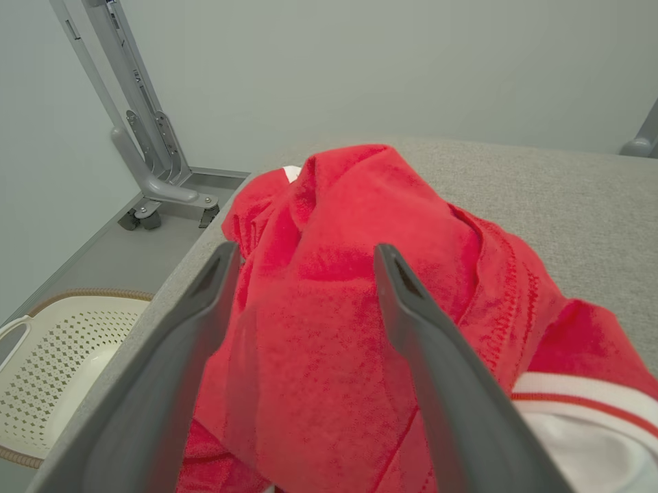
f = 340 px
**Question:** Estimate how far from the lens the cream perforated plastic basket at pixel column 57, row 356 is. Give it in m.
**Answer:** ~0.534 metres

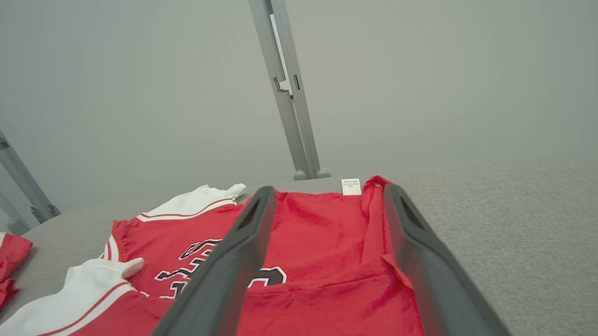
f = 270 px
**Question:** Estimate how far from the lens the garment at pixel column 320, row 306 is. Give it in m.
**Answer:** ~0.224 metres

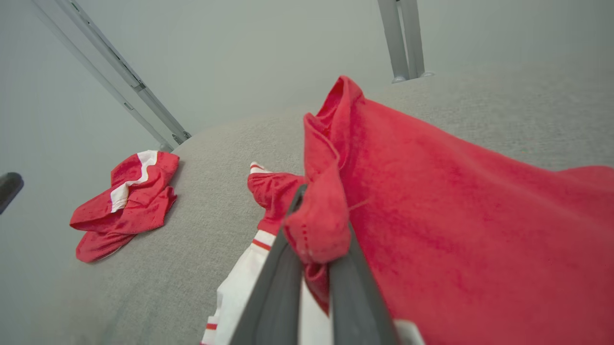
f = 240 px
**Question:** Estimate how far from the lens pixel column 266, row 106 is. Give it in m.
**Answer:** ~0.870 metres

